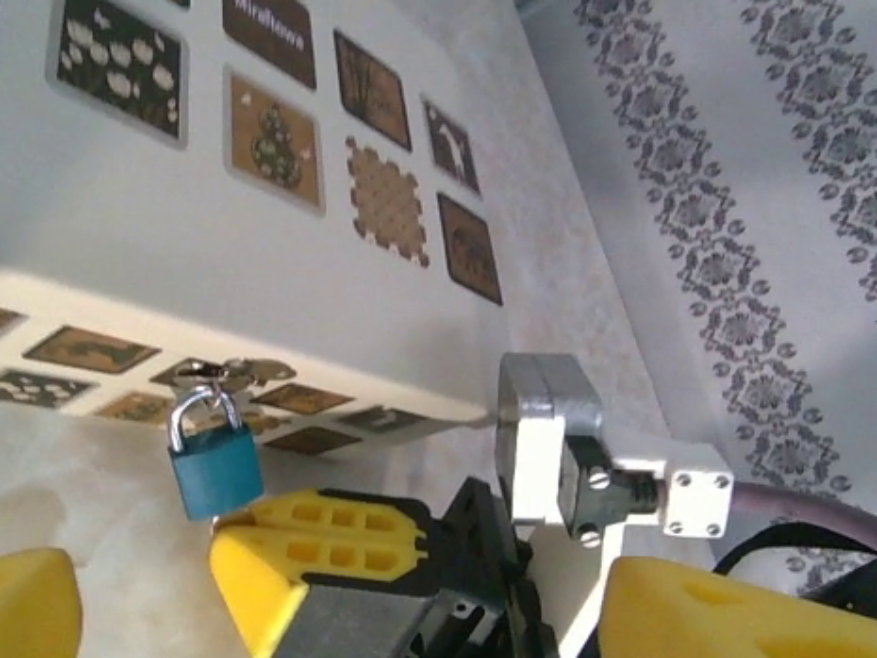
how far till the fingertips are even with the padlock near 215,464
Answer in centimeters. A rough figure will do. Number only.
10
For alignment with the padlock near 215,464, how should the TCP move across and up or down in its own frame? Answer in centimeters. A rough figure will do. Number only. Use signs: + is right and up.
(-4, -6)
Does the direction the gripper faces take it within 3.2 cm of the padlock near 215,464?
No
